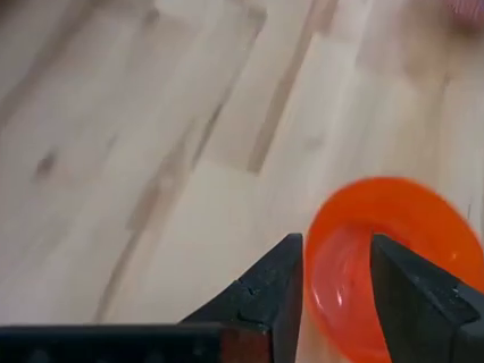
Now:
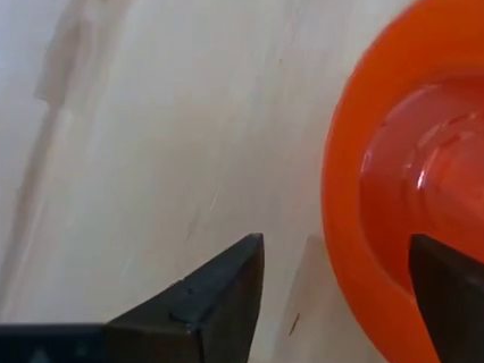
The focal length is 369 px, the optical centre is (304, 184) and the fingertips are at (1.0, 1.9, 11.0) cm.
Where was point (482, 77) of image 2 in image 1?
[368, 221]
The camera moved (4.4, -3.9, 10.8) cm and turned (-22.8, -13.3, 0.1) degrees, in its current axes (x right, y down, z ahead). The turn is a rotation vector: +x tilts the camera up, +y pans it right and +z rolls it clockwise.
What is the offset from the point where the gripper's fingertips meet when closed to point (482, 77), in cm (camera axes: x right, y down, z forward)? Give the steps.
In image 1: (368, 221)
Lens distortion: small
Corrected for the turn = (368, 221) rotated by (22.8, 13.3, -0.1) degrees = (468, 67)
Disparity in x = 468 - 482 = -14 px
Pixels from centre = 468 - 304 = 164 px
Depth = (focal length * move right - pixels from centre * move ahead) / disparity = (369 * 4.4 - 164 * 10.8) / (-14) = (1623.6 - 1771.2) / (-14) = -147.6 / (-14) = 10.5 cm
Right of the camera = (x - centre x) * depth / focal length = (482 - 304) * 10.5 / 369 = 5.1 cm
Down from the camera = (y - centre y) * depth / focal length = (77 - 184) * 10.5 / 369 = -3.0 cm
Offset = (right, down, depth) - fingertips = (5.1, -3.0, 10.5) - (1.0, 1.9, 11.0) = (4.1, -4.9, -0.5) cm
Between the fingers? no
